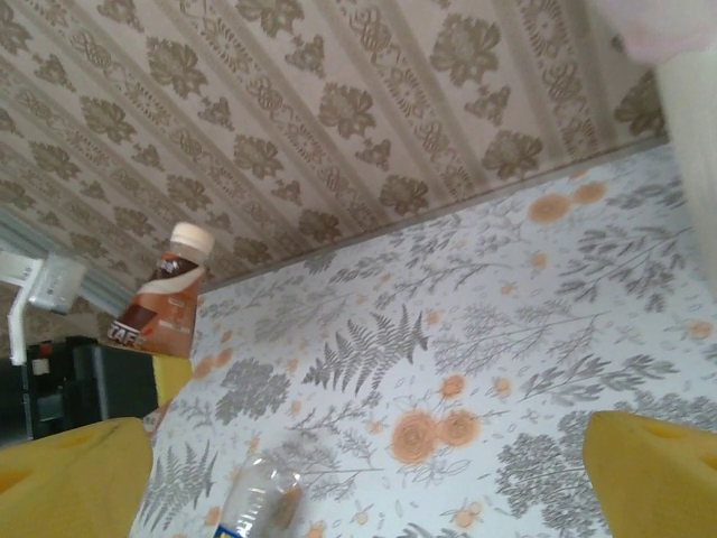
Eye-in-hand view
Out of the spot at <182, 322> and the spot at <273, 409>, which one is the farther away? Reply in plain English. I'd go with the spot at <273, 409>.
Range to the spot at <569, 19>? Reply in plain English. Looks like 38.5 centimeters.
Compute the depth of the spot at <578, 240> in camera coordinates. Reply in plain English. That's 41.0 centimeters.
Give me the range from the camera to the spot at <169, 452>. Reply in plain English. Around 55.4 centimeters.
